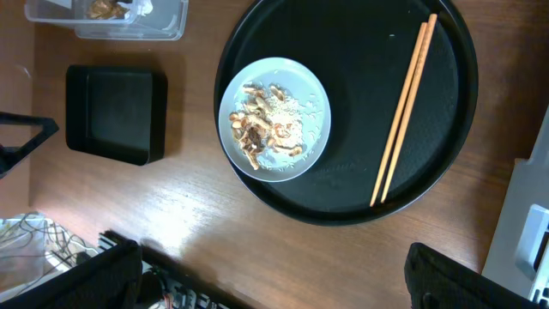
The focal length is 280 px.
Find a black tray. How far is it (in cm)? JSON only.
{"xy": [117, 94], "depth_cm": 59.8}
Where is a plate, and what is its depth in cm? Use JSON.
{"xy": [279, 72], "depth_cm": 42.8}
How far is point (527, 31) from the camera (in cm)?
30.6
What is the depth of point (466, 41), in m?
0.315
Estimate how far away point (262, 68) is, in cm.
43.4
